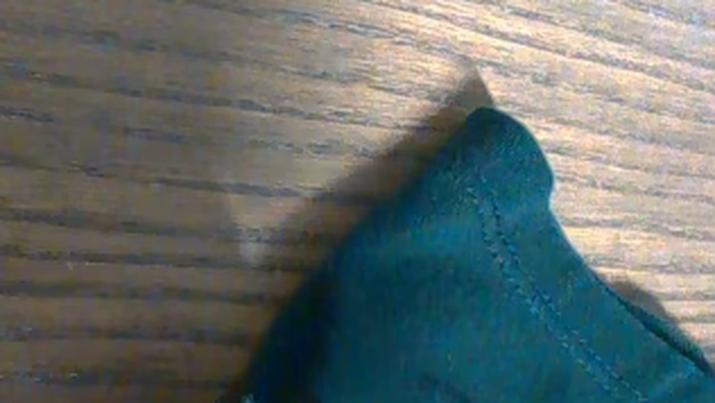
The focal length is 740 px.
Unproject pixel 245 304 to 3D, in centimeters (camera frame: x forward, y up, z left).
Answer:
(10.9, -1.5, 1.7)

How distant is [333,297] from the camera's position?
11.4 centimetres

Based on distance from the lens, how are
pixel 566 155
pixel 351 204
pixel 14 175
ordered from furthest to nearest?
pixel 566 155 > pixel 351 204 > pixel 14 175

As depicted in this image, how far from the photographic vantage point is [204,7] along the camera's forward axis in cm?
10.1

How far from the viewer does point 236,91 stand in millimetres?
105

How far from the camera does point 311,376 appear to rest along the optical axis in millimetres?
112

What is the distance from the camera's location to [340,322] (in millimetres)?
114

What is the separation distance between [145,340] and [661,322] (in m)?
0.109

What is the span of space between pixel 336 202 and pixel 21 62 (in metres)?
0.051

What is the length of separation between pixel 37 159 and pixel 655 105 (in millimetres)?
121

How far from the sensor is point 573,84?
14.3 cm

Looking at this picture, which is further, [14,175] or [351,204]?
[351,204]

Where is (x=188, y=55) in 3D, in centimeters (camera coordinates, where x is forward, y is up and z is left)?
(10.1, 2.1, 2.4)

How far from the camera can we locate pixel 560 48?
0.461ft

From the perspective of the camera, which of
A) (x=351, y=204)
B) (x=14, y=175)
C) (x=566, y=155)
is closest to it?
(x=14, y=175)

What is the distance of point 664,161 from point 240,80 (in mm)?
96

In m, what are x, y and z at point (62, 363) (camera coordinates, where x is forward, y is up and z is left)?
(0.095, -0.022, 0.040)

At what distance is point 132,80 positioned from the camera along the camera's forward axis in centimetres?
9.7

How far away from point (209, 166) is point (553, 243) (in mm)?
64

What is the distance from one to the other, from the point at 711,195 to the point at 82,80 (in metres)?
0.136

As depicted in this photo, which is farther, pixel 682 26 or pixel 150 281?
pixel 682 26

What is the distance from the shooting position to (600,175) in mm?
150

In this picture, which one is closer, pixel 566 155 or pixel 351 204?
pixel 351 204
